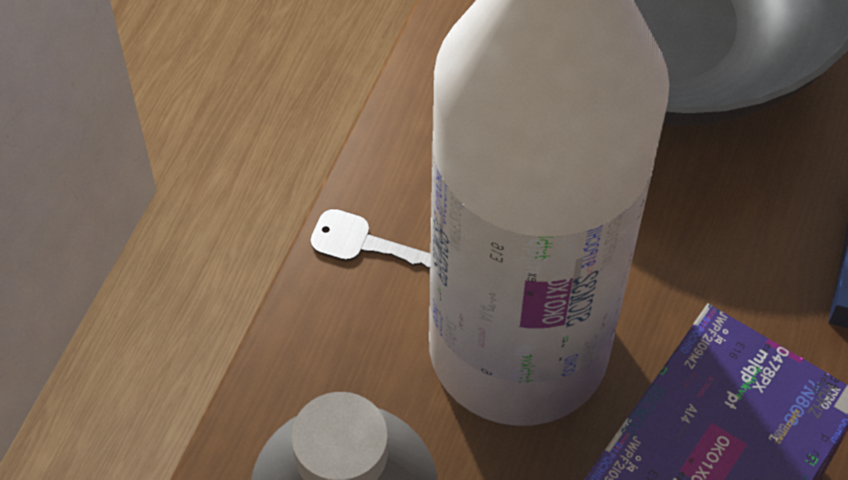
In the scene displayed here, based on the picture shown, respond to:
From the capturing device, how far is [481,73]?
508 millimetres

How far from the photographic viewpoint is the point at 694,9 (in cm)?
78.2

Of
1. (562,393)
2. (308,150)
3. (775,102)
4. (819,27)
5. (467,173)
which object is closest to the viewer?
(467,173)

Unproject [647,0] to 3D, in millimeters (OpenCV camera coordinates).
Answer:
(106, -114, 785)

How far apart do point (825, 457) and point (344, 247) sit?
0.750 ft

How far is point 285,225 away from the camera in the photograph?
5.093 feet

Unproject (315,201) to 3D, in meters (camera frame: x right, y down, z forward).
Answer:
(-0.048, -0.017, 0.731)

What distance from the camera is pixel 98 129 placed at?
4.565 feet

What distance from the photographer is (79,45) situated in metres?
1.30

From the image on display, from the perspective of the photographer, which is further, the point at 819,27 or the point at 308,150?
the point at 308,150

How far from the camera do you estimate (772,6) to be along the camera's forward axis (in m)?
0.78

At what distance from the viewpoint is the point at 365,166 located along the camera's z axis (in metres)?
0.74

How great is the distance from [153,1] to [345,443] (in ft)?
4.06

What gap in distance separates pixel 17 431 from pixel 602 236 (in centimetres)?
99.0

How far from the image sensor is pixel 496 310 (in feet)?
1.96

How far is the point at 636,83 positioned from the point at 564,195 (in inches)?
1.69

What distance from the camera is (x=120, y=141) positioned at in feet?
4.74

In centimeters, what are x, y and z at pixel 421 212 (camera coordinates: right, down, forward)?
(-0.1, -1.2, 72.8)

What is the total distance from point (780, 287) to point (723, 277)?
0.080ft

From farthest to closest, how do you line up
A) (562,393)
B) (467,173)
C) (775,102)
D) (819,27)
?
(819,27) → (775,102) → (562,393) → (467,173)

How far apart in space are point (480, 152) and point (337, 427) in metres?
0.10

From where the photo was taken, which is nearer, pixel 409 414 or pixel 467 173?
pixel 467 173
